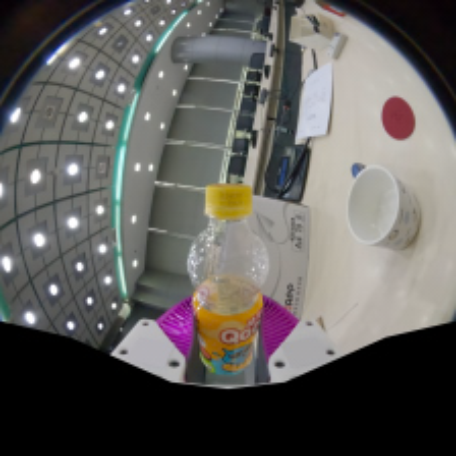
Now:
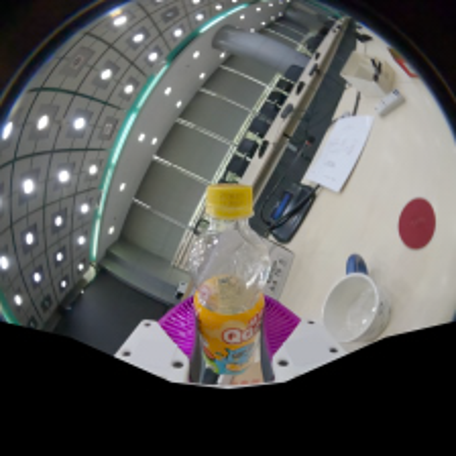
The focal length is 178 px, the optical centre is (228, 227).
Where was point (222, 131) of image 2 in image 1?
[212, 138]
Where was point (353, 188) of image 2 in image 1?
[337, 124]
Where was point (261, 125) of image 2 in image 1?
[246, 120]
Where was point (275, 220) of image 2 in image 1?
[282, 186]
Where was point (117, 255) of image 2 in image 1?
[147, 286]
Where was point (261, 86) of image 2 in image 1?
[234, 84]
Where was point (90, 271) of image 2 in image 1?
[125, 308]
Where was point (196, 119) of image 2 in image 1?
[183, 135]
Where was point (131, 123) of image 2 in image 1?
[123, 156]
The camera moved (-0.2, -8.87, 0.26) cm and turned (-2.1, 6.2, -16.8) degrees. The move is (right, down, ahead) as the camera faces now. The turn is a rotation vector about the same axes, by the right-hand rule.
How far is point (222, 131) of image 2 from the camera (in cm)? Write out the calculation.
Same point in image 1: (212, 138)
Lens distortion: too large to triangulate
Depth: about 474.4 cm
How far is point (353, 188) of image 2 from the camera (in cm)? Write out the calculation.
Same point in image 1: (337, 124)
Lens distortion: too large to triangulate
Depth: about 34.1 cm
